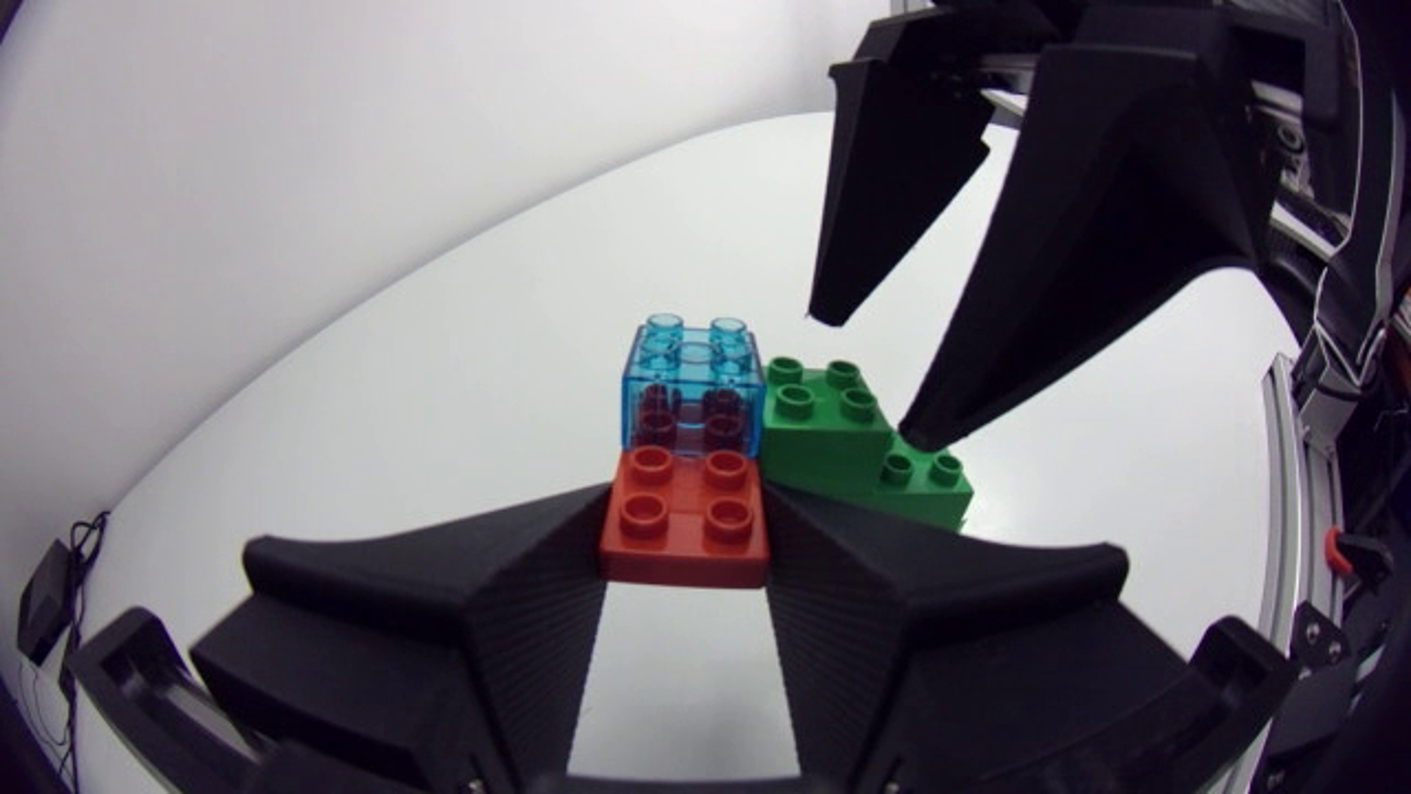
The translucent blue brick at pixel (693, 376): how wide? Reply in plain English.
About 3 cm, judging by the image.
Measure the straight-line distance from the translucent blue brick at pixel (693, 376) to the small green brick at pixel (825, 442). Reply in plain English.
approx 3 cm
Checking: how far is the small green brick at pixel (825, 442) from my camera right now? Reply in plain English.
The depth is 11 cm.
